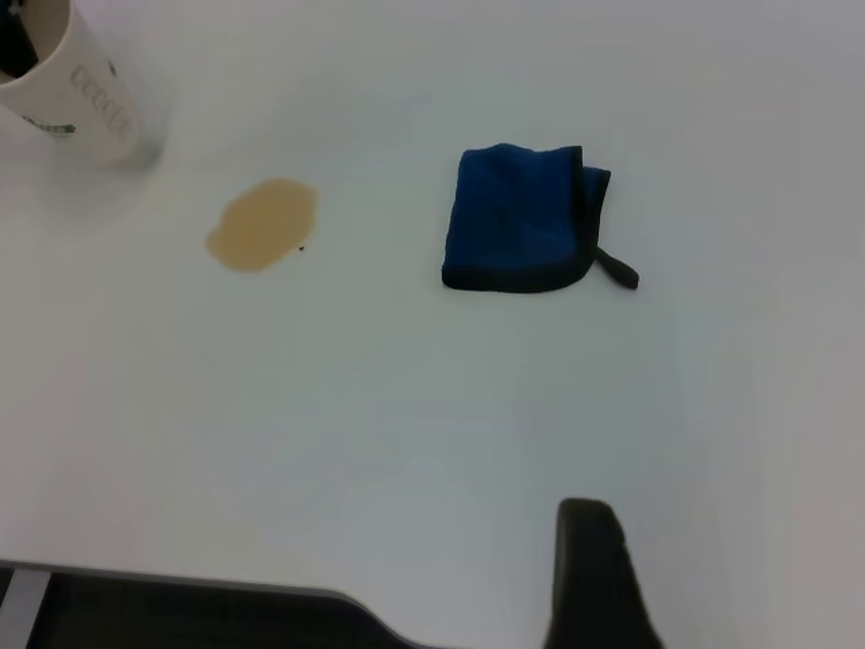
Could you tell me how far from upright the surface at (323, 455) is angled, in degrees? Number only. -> 90
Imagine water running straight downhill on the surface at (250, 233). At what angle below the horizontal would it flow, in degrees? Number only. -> 0
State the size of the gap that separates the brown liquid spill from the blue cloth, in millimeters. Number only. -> 106
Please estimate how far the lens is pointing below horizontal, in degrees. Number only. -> 57
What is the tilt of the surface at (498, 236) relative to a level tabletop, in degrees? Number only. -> 2
